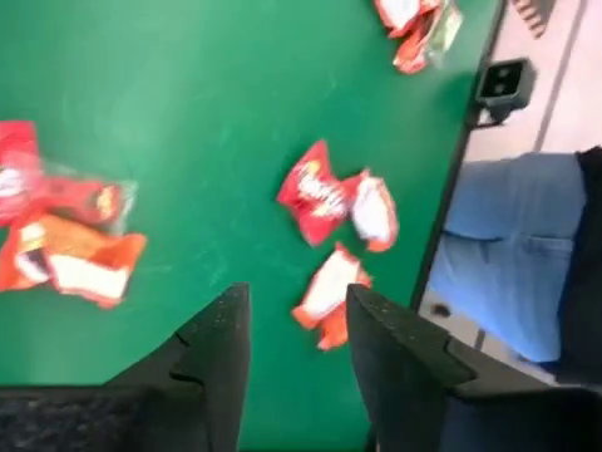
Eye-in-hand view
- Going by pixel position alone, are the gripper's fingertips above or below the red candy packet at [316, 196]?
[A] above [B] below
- [B]
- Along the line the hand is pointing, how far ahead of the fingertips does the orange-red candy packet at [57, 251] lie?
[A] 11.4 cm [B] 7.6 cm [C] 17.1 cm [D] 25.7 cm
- [A]
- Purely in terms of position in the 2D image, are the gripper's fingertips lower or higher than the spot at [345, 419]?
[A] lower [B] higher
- [B]
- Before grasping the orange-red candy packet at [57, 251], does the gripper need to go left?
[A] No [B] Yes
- [B]
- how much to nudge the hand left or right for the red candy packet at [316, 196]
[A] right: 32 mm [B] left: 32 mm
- [A]
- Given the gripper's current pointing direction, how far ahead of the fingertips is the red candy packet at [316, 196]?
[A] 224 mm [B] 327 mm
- [A]
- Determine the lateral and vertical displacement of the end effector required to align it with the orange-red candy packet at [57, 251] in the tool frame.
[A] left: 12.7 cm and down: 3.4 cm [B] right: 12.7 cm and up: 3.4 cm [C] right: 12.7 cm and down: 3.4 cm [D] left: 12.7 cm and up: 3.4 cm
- [A]
